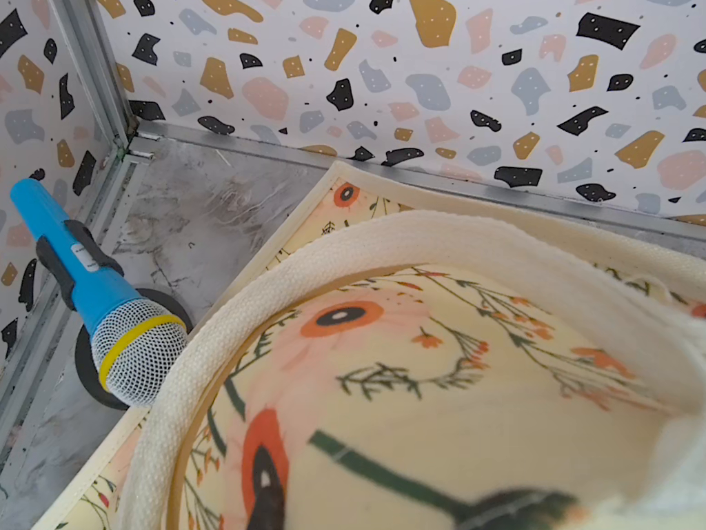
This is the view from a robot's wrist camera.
> Who's farther from the camera here, pixel column 430, row 18 or the blue toy microphone seen at column 102, row 290? Use a full sentence.
From the camera's viewpoint, the farther of pixel column 430, row 18 and the blue toy microphone seen at column 102, row 290 is pixel column 430, row 18.
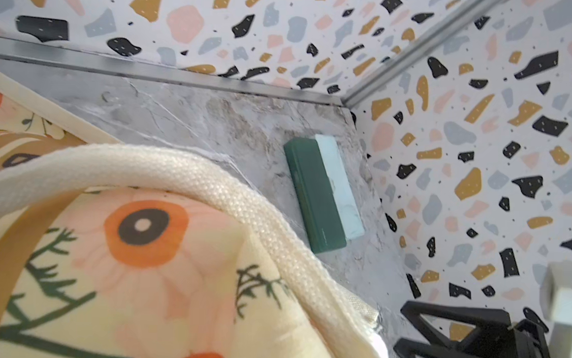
> Who's farther from the camera here, pixel column 513, row 24 or pixel column 102, row 53? Use a full sentence.
From the camera's viewpoint, the farther of pixel column 513, row 24 and pixel column 102, row 53 is pixel column 513, row 24.
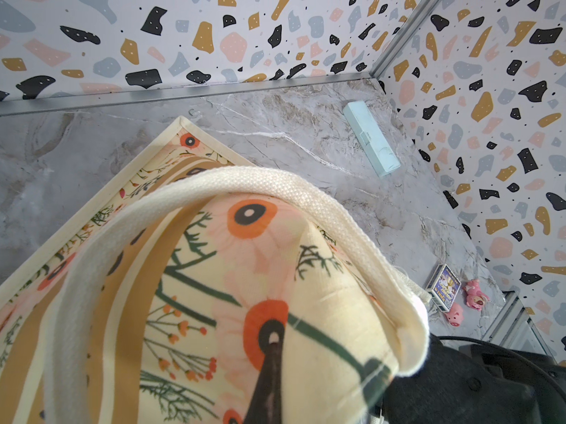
> Who's farther from the camera here, pixel column 465, row 59 or pixel column 197, row 127? Use a full sentence.
From the camera's viewpoint, the farther of pixel column 465, row 59 and pixel column 197, row 127 is pixel column 465, row 59.
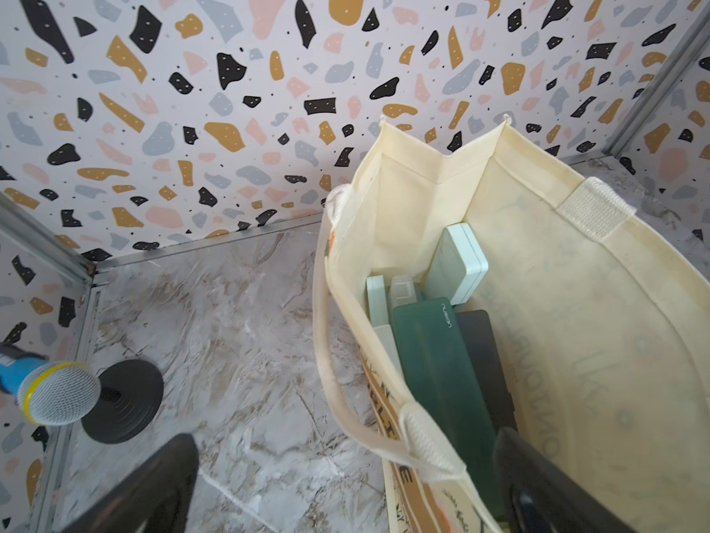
> Who's farther from the camera here, pixel column 498, row 479 or the pale green cases seen at column 454, row 263? Use a full sentence.
From the camera's viewpoint, the farther of pixel column 498, row 479 and the pale green cases seen at column 454, row 263 is the pale green cases seen at column 454, row 263.
